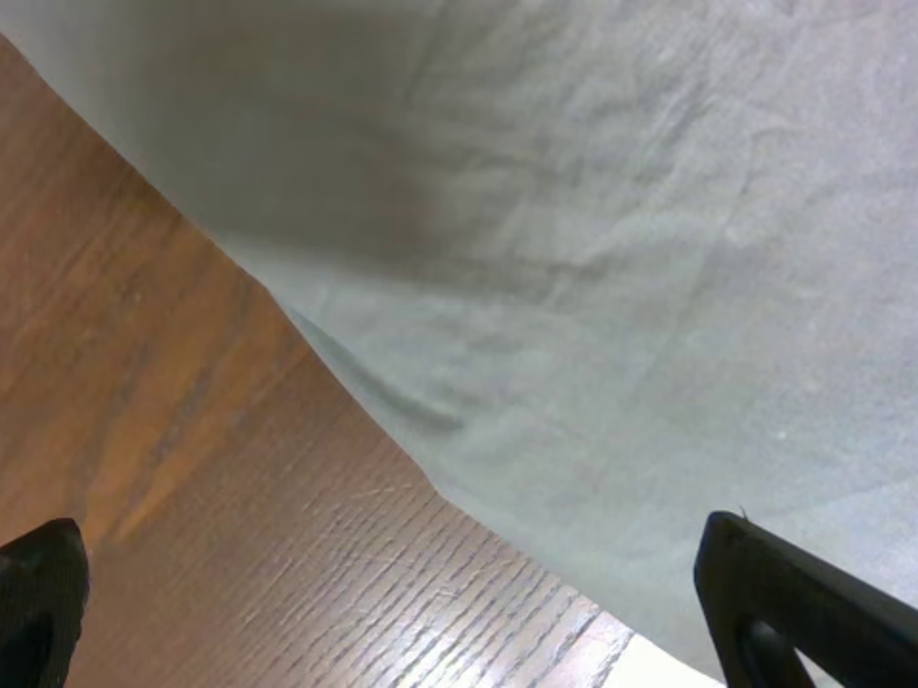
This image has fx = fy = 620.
If I want the fingers aimed exactly at the grey cloth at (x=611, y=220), how do I shift them without going forward? Answer in cm. Return JSON. Positive means right and down.
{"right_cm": 6.6, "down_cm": -2.7}
What's the depth to the grey cloth? Answer in cm. Return JSON.
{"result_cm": 18.5}
